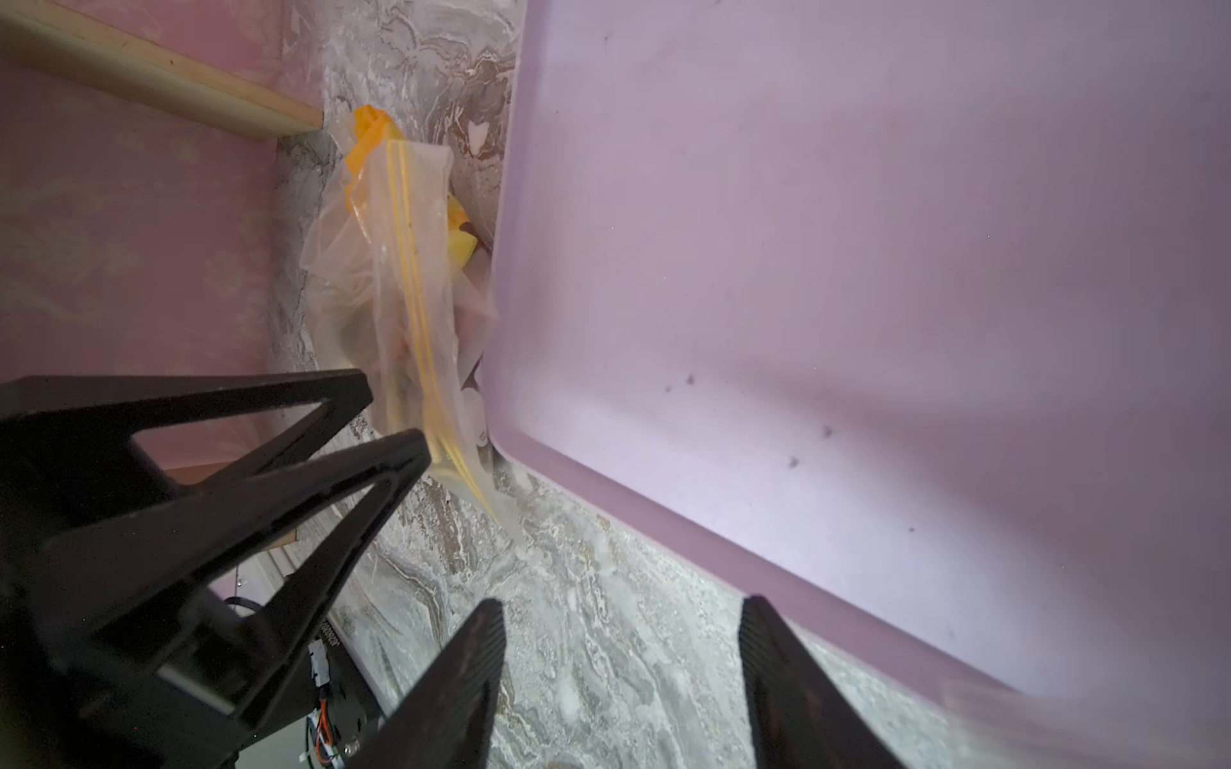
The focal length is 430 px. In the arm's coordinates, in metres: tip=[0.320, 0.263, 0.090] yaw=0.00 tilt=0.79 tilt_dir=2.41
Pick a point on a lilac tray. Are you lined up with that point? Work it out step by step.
Lilac tray: at (861, 348)
Spot straight below the gripper: (744, 534)
Gap right in the image ≈ 0.038 m
Gap up in the image ≈ 0.061 m
Image right, in the arm's axes = (cos(yaw), sin(yaw)) = (cos(0.00), sin(0.00)) = (1.000, 0.000)
Image up, in the arm's axes = (-sin(yaw), cos(yaw)) = (0.000, 1.000)
Move = gap right · image right + gap up · image up = 0.038 · (1.000, 0.000) + 0.061 · (0.000, 1.000) = (0.038, 0.061) m
Goal = tip + move = (0.320, 0.263) + (0.038, 0.061) = (0.358, 0.324) m
Length of the move = √(0.038² + 0.061²) = 0.072 m
Lined up (within 0.02 m)? 0.072 ≥ 0.02, so no
